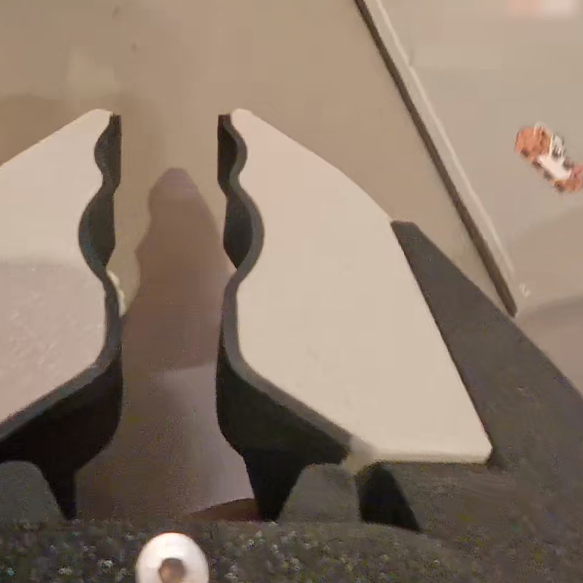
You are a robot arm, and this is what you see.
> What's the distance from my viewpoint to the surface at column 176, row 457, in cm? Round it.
From the lens, the surface at column 176, row 457 is about 16 centimeters away.
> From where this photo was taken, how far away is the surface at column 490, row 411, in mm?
From the lens, the surface at column 490, row 411 is about 78 millimeters away.
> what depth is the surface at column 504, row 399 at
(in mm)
Relative to the camera, the surface at column 504, row 399 sits at a depth of 79 millimeters.
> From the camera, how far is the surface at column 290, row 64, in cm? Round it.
The surface at column 290, row 64 appears at a camera distance of 21 centimeters.
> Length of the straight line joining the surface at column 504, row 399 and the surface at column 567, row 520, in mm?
Measured in 3D, the distance from the surface at column 504, row 399 to the surface at column 567, row 520 is 13 millimeters.
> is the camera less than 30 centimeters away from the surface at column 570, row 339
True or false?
True.
